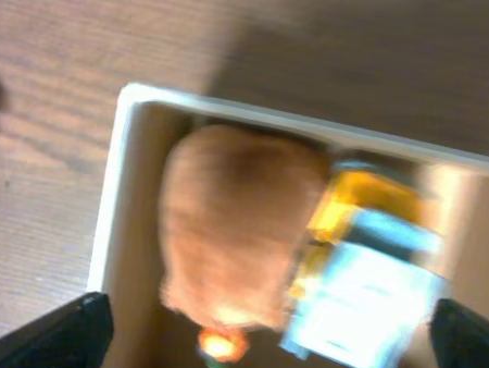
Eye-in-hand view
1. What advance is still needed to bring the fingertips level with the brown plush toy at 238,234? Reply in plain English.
Roughly 6.5 centimeters.
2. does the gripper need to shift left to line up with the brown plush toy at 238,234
yes
